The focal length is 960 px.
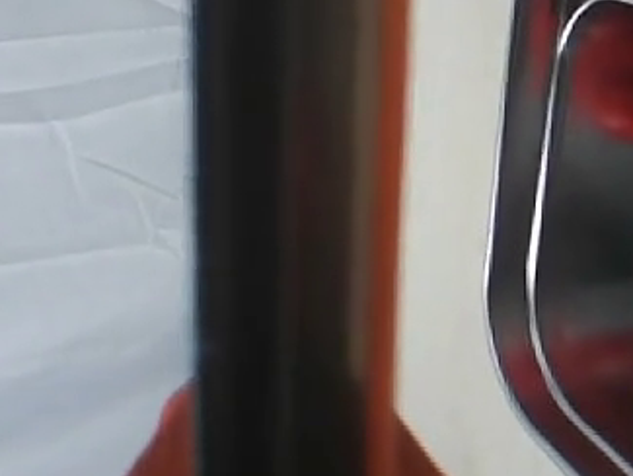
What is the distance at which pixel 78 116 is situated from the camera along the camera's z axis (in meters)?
0.616

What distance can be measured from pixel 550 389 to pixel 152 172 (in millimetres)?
403

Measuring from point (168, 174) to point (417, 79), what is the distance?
0.742 ft

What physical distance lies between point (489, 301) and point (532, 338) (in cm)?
1.8

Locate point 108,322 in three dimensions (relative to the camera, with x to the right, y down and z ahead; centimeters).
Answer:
(-15.0, 6.1, 68.5)

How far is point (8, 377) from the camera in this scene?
676mm

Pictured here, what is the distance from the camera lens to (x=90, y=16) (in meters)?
0.592

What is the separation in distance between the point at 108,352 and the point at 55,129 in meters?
0.174

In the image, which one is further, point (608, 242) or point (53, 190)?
point (53, 190)

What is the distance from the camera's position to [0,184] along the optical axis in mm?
617

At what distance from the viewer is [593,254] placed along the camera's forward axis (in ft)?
1.013

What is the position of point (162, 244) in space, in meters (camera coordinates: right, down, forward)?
(-0.109, 0.005, 0.674)

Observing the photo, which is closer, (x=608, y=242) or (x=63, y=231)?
(x=608, y=242)

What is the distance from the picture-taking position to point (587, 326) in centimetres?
31.1

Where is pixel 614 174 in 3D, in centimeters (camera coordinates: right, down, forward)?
(9.2, -2.0, 30.1)

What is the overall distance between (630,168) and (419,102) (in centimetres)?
20.2

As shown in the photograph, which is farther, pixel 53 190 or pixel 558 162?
pixel 53 190

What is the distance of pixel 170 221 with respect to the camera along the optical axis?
2.195ft

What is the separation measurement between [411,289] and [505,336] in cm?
21.5

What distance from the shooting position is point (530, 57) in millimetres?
282

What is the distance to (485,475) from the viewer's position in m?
0.462
